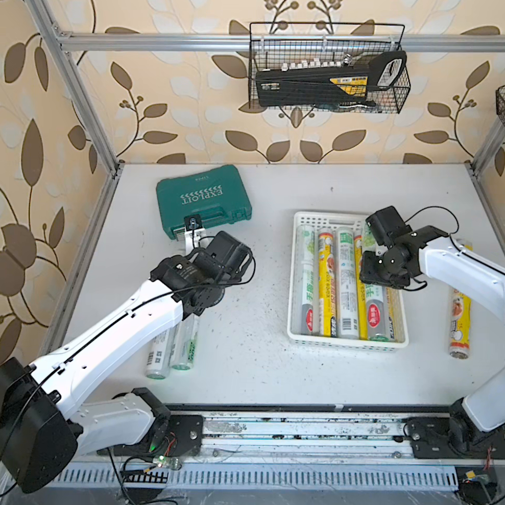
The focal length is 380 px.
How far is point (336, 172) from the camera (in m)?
1.222
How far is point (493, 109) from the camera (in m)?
0.906
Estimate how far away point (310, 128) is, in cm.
114.6
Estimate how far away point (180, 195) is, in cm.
108.5
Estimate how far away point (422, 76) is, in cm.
102.4
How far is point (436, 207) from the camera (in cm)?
80.6
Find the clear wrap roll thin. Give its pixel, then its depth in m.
(184, 334), 0.845 m
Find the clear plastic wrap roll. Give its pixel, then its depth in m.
(157, 366), 0.808 m
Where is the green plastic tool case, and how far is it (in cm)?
(217, 195), 108.3 cm
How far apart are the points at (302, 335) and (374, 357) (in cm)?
16.9
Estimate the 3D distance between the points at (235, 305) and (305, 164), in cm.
53.8
